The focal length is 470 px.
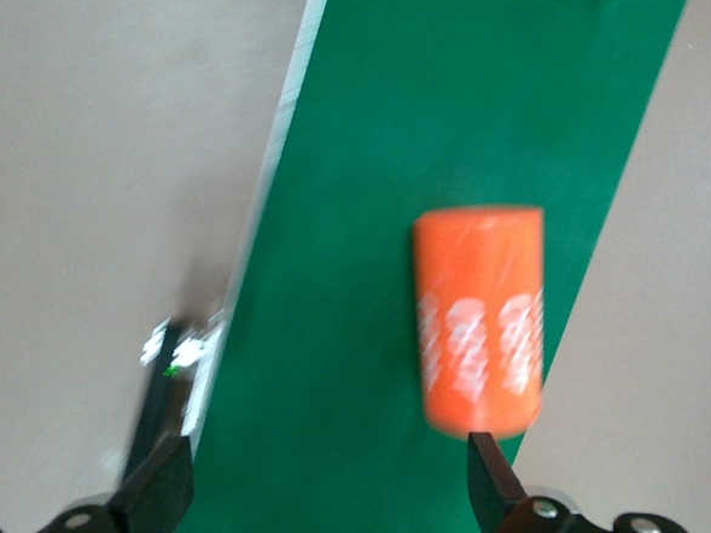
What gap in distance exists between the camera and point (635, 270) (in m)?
0.306

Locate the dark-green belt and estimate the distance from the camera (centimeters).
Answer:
[455,118], 18.4 centimeters

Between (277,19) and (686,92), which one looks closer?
(277,19)

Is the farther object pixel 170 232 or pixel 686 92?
pixel 686 92

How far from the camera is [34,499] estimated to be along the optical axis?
9.68 inches

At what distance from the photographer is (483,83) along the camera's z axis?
184 mm

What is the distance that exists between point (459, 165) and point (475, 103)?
0.083ft

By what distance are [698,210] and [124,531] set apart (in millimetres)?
362

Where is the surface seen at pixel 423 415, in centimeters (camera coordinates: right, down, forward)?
(3.0, 6.6, 20.6)

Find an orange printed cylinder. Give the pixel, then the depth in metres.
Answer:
(479, 323), 0.172 metres

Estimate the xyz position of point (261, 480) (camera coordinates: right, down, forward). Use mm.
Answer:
(-40, 90, 196)

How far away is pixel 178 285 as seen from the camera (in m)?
0.242

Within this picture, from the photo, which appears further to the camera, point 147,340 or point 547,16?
point 147,340

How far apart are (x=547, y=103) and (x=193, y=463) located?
20.6cm

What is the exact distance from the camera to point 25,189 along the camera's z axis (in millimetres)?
218

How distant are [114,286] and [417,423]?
16.3cm

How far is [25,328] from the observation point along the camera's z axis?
230mm

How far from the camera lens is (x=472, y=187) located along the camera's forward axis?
0.191 m

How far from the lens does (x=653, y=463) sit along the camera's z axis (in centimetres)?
34.2
